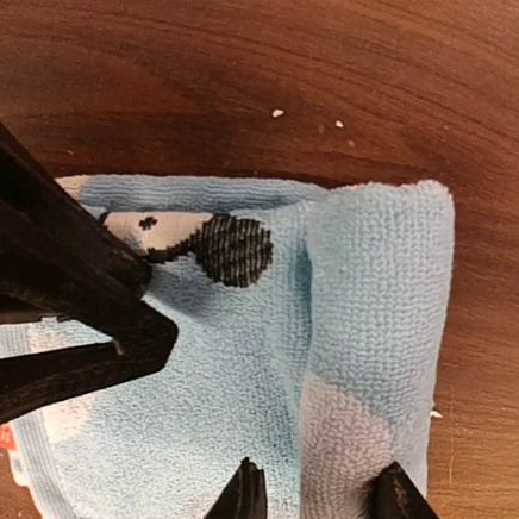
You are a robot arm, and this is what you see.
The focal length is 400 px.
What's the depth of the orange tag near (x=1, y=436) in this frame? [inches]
Approx. 4.8 inches
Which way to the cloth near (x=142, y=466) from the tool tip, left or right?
Left
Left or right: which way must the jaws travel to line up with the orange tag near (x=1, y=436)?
Left
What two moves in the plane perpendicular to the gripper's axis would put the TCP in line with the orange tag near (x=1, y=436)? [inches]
5.1 inches left, 1.1 inches down
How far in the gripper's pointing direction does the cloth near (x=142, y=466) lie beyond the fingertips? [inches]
Approx. 0.8 inches
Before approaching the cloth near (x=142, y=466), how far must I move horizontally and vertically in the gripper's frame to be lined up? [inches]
2.5 inches left, 1.1 inches down
